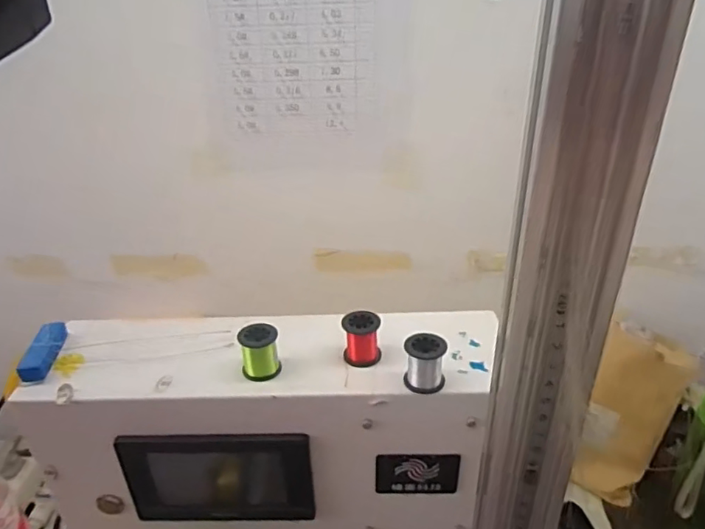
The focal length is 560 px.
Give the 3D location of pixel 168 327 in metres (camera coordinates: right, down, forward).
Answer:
(-0.147, 0.051, 0.437)

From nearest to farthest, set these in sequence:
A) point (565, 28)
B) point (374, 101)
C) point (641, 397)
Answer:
1. point (565, 28)
2. point (374, 101)
3. point (641, 397)

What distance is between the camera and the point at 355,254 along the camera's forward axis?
664mm

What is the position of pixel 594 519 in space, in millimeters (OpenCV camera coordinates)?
(286, 304, 654)

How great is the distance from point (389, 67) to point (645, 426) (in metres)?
0.501

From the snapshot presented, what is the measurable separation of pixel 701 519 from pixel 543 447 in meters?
0.525

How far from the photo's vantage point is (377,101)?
0.588m

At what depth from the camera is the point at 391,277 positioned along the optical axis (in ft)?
2.186

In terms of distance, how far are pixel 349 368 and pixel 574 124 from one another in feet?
0.795

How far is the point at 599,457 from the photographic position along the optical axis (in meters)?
0.673

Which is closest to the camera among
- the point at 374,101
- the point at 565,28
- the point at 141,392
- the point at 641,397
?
the point at 565,28

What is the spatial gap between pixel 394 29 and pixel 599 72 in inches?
16.20

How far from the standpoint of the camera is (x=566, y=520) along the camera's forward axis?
0.631 metres

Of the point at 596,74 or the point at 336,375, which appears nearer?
the point at 596,74

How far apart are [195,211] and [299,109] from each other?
0.584 ft

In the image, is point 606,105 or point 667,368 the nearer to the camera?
point 606,105

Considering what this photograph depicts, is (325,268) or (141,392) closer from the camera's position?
(141,392)

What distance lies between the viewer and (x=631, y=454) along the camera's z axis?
2.190 ft

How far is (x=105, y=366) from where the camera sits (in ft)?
1.305

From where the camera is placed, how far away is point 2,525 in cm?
51.1

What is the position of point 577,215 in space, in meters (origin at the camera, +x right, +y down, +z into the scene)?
(0.080, -0.017, 0.207)

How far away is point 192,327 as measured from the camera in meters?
0.438
